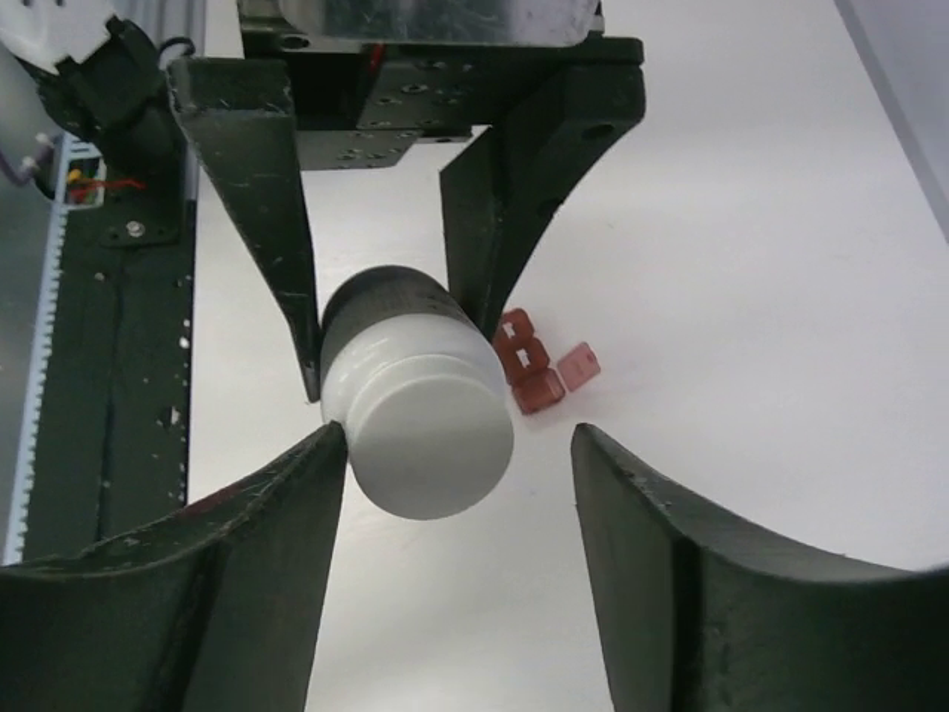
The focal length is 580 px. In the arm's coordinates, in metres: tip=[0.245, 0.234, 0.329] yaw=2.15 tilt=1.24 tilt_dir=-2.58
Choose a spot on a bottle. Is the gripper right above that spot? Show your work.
Bottle: at (412, 377)
Where the gripper would land: (459, 439)
Error right in the picture ≈ -0.012 m
Error up in the picture ≈ 0.009 m
Picture right, in the arm's axes = (cos(yaw), sin(yaw)) = (cos(2.15), sin(2.15)) = (-0.547, 0.837)
Picture up, in the arm's axes = (-sin(yaw), cos(yaw)) = (-0.837, -0.547)
Move = error right × picture right + error up × picture up = -0.012 × (-0.547, 0.837) + 0.009 × (-0.837, -0.547) = (-0.001, -0.015) m
New position = tip + move = (0.245, 0.234) + (-0.001, -0.015) = (0.244, 0.219) m
Distance to move = √((-0.001)² + (-0.015)²) = 0.015 m
Lined up (within 0.02 m)? 0.015 < 0.02, so yes
